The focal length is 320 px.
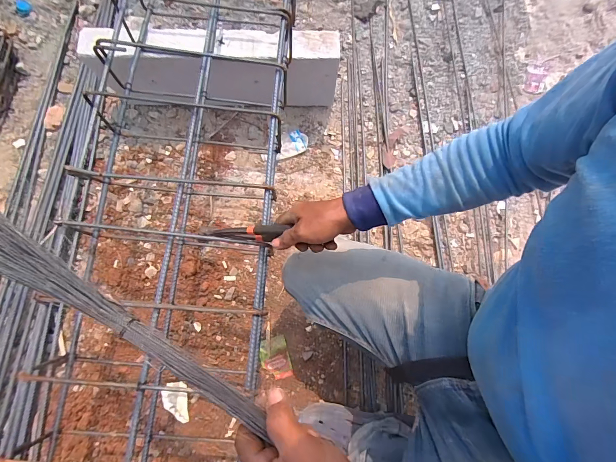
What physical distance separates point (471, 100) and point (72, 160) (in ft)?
3.729

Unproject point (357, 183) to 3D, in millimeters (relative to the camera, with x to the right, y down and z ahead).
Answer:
(135, -128, 873)

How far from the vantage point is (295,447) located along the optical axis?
0.239 meters

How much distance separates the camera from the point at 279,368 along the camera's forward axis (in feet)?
2.423

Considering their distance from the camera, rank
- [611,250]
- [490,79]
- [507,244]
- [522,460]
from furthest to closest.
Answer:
[490,79] > [507,244] > [522,460] > [611,250]

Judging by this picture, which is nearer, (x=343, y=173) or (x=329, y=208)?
(x=329, y=208)

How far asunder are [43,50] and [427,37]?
117.2 centimetres

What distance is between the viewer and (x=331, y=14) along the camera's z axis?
3.350ft

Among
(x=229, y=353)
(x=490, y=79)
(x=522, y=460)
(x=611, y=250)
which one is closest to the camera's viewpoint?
(x=611, y=250)

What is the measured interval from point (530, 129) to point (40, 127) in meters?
1.151

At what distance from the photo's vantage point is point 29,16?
1013 millimetres

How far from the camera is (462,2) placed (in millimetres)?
1026

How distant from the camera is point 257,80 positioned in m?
0.809

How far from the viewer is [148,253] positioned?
0.803m

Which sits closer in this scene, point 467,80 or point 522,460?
point 522,460

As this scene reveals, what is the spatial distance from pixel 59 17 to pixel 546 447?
149.8cm

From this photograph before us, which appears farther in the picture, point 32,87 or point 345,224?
point 32,87

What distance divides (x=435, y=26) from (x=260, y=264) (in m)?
0.952

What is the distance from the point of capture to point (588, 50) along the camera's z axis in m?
0.972

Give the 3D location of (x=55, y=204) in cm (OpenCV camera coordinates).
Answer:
(-66.4, -6.9, 84.9)

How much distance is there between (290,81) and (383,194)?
0.546 metres

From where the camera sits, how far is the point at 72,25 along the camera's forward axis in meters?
1.007

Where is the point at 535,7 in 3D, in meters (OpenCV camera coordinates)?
(0.713, -0.701, 1.013)
